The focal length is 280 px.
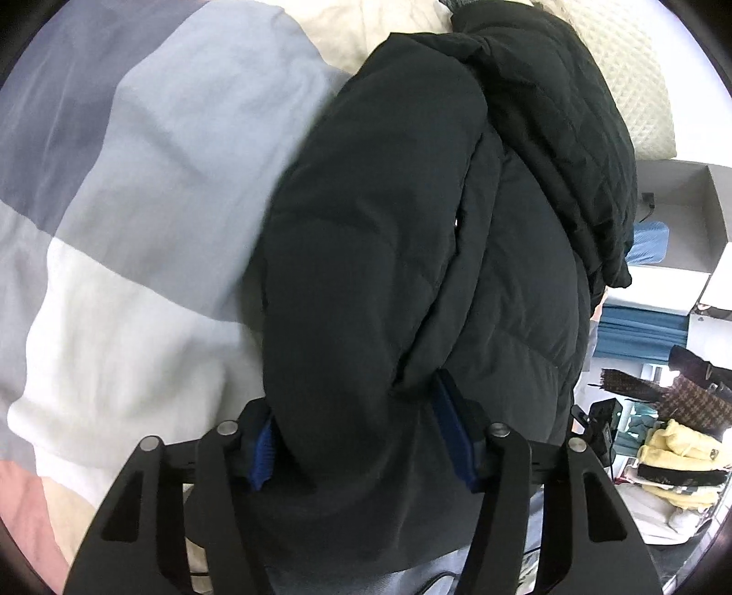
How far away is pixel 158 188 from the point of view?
3.32 inches

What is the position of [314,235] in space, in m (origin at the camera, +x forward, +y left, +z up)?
(0.087, 0.016, 0.021)

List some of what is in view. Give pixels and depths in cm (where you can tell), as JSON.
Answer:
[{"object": "cream pillow", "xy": [632, 92]}, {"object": "black puffer jacket", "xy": [389, 220], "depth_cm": 9.2}, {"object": "quilt", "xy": [137, 183], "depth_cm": 7.9}]

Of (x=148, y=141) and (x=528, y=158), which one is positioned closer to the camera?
(x=148, y=141)

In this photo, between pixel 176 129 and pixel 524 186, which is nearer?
pixel 176 129

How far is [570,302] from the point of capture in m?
0.186

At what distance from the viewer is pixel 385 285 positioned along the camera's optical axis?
90 mm

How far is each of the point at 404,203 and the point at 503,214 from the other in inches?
3.36

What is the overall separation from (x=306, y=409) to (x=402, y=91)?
12.9 centimetres

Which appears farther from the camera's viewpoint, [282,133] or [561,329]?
[561,329]

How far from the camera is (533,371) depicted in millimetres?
147

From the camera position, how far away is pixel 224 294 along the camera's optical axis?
0.102 metres

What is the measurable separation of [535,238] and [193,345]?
0.201 metres

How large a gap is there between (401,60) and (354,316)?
0.123 m

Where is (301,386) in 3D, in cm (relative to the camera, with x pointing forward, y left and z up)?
(8.2, 1.9, -2.6)

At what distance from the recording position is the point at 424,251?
0.098 meters

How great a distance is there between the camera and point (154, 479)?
4.7 centimetres

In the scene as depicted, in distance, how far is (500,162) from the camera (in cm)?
15.2
